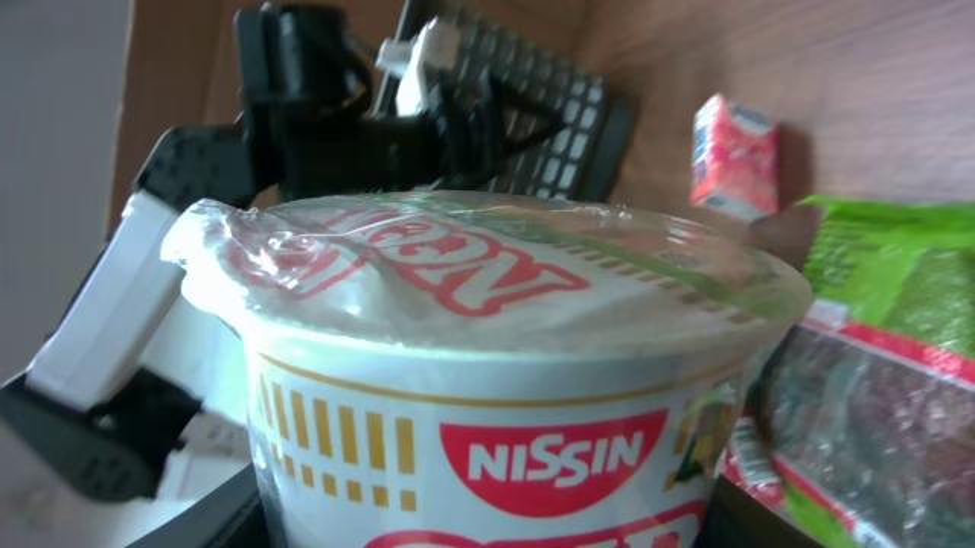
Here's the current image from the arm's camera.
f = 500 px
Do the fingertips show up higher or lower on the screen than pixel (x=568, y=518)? The fingertips are higher in the 2D image.
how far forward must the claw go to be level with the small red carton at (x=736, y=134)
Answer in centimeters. Roughly 25.9 centimeters.
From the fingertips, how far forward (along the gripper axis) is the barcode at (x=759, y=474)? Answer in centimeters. 11.0 centimeters or so.
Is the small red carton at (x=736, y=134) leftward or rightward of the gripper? Easy: right.
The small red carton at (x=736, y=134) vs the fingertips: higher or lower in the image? In the image, the small red carton at (x=736, y=134) appears higher than the fingertips.
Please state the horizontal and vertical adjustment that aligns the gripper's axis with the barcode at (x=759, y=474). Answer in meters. Move 0.137 meters to the right and 0.122 meters down.
